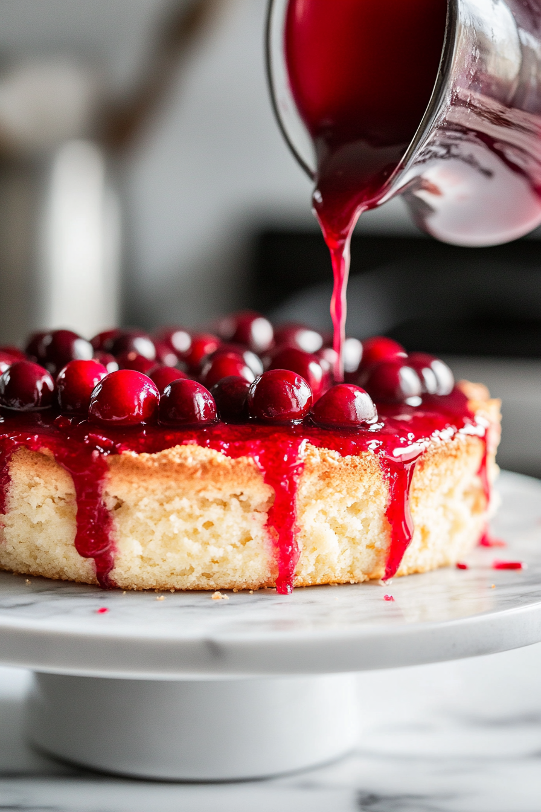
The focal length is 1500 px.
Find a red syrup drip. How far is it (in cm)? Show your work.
Location: (285, 503)
Edge pixels: (280, 437), (286, 594)
Apparent span = sqrt((286 - 280)**2 + (594 - 437)**2) = 157 px
Actual span ~ 4.1 cm
Distance from the camera = focal length * actual span / apparent span = 1500 * 4.1 / 157 = 39.2 cm
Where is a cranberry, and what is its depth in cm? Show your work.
Location: (124, 399)
Edge pixels: (90, 406), (159, 393)
Apparent span = sqrt((159 - 90)**2 + (406 - 393)**2) = 70 px
Actual span ~ 1.9 cm
Distance from the camera = focal length * actual span / apparent span = 1500 * 1.9 / 70 = 40.7 cm
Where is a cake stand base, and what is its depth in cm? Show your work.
Location: (195, 724)
Edge pixels: (28, 724), (356, 724)
Apparent span = 356 - 28 = 328 px
Actual span ~ 8.6 cm
Distance from the camera = focal length * actual span / apparent span = 1500 * 8.6 / 328 = 39.3 cm
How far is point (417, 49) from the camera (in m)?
0.424
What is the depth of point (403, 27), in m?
0.427
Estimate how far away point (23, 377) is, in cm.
41.7
